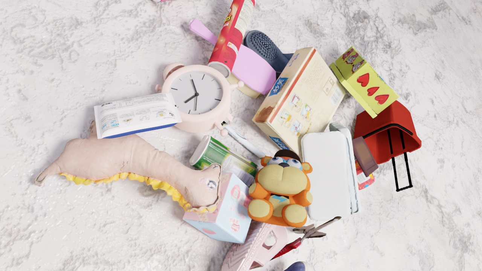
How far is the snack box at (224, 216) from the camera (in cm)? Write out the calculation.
Edges: (247, 186), (203, 233)
Physical size ≈ 11.7 cm
Apparent size = √((247 − 203)² + (233 − 186)²) = 64 px
Focal length ≈ 350 px
Depth = focal length × physical size / apparent size = 350 × 11.7 / 64 = 64.0 cm
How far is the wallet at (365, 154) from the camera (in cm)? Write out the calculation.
Edges: (354, 138), (372, 172)
Physical size ≈ 8.9 cm
Apparent size = √((372 − 354)² + (172 − 138)²) = 38 px
Depth = focal length × physical size / apparent size = 350 × 8.9 / 38 = 82.0 cm
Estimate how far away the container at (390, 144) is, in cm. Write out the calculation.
Edges: (365, 111), (396, 191)
Physical size ≈ 21.6 cm
Apparent size = √((396 − 365)² + (191 − 111)²) = 86 px
Depth = focal length × physical size / apparent size = 350 × 21.6 / 86 = 87.9 cm
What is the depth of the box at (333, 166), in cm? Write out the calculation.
Edges: (332, 122), (343, 219)
Physical size ≈ 21.7 cm
Apparent size = √((343 − 332)² + (219 − 122)²) = 98 px
Depth = focal length × physical size / apparent size = 350 × 21.7 / 98 = 77.5 cm
